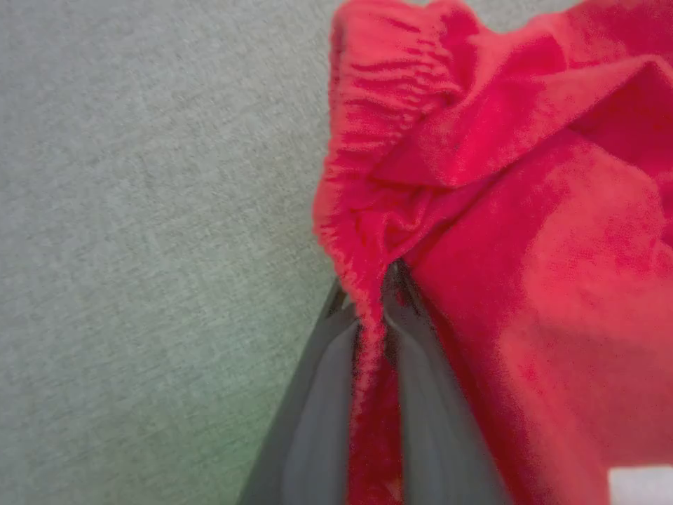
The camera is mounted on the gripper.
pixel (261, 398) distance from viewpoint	4.1in
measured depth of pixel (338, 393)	2.5in
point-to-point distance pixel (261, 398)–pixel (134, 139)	3.7in
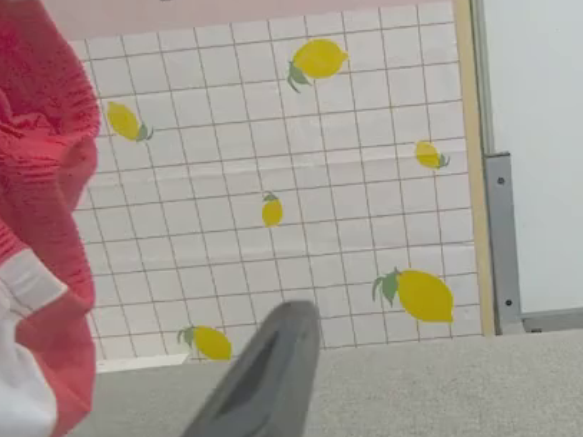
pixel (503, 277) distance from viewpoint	42.0in
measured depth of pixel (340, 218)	40.1in
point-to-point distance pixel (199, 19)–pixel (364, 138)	10.4in
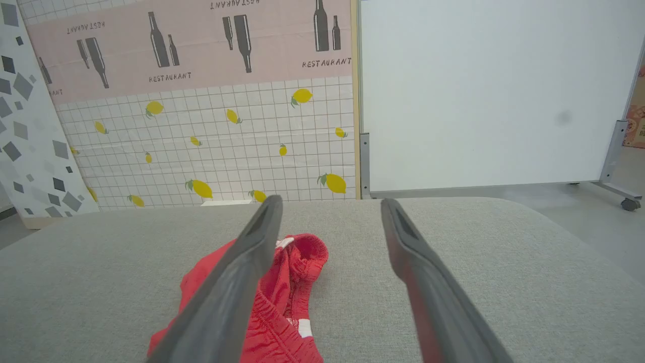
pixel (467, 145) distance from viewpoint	41.9in
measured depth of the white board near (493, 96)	38.8in
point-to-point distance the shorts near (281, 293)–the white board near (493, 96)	44.6in
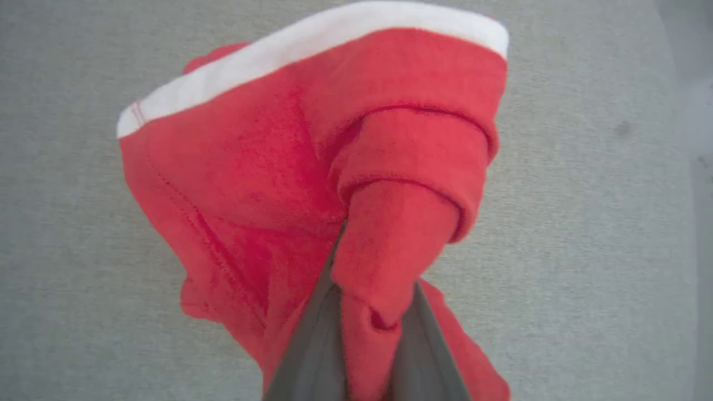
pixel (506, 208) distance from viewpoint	7.1in
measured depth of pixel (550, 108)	7.8in
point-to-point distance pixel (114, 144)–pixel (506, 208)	9.5in
